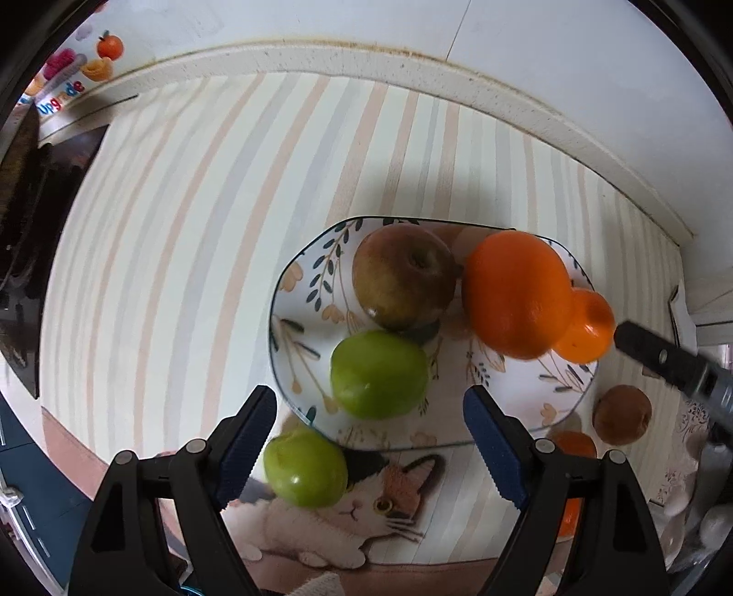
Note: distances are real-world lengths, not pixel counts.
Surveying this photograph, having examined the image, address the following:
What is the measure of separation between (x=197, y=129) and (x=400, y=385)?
12.42 inches

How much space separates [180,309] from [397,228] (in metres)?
0.183

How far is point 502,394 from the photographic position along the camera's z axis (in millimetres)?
202

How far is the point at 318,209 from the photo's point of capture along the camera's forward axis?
214mm

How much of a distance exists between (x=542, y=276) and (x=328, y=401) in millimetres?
157

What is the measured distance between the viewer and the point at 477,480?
200 mm

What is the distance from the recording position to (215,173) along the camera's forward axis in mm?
210

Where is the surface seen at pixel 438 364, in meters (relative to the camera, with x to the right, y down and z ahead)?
(0.052, 0.040, 0.201)

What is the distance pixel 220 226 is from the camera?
0.206 meters

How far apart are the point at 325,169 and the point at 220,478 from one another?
231mm

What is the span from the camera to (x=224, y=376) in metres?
0.193

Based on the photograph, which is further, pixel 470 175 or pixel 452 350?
pixel 470 175

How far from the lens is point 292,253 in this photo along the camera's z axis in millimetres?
208

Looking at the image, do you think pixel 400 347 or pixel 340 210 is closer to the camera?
pixel 400 347

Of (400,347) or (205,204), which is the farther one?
(205,204)

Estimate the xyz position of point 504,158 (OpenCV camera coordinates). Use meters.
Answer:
(0.142, -0.159, 0.238)

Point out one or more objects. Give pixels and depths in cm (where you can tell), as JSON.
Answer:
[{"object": "brownish apple", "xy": [406, 278], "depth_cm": 14.5}, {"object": "floral plate", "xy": [298, 294], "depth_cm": 18.5}, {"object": "smaller orange", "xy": [589, 328], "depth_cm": 16.2}, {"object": "brown fruit", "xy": [623, 415]}, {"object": "wall ledge", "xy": [321, 60]}, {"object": "green apple", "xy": [378, 374], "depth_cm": 14.5}]

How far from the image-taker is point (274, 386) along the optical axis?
0.197m
